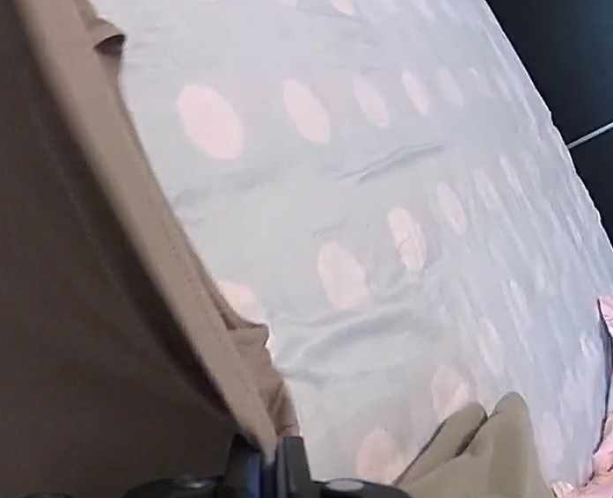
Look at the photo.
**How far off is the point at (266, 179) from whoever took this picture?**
55.5 centimetres

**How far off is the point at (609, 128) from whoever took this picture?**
211.8 centimetres

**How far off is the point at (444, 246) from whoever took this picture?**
76.4 centimetres

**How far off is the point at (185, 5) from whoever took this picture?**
56.7 centimetres

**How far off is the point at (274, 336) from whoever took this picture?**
48.7 centimetres

